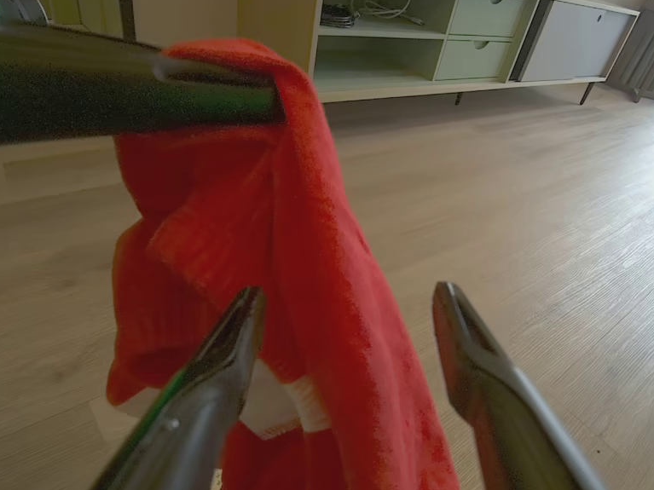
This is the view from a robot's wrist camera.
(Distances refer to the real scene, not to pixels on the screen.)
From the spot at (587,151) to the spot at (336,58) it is 113 centimetres.
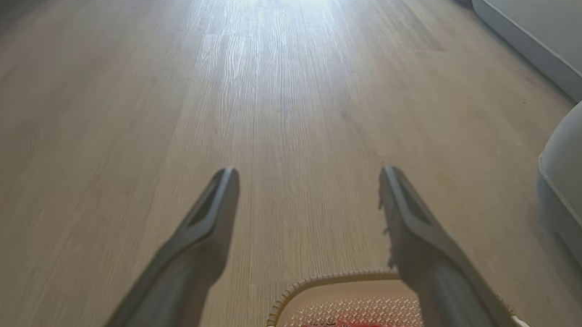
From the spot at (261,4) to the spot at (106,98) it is 82 centimetres.
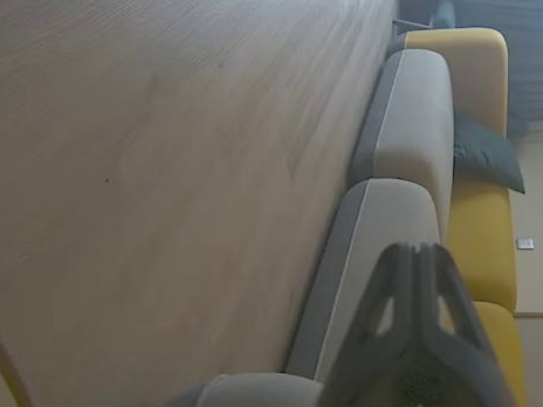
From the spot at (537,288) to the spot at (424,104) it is 105 centimetres.
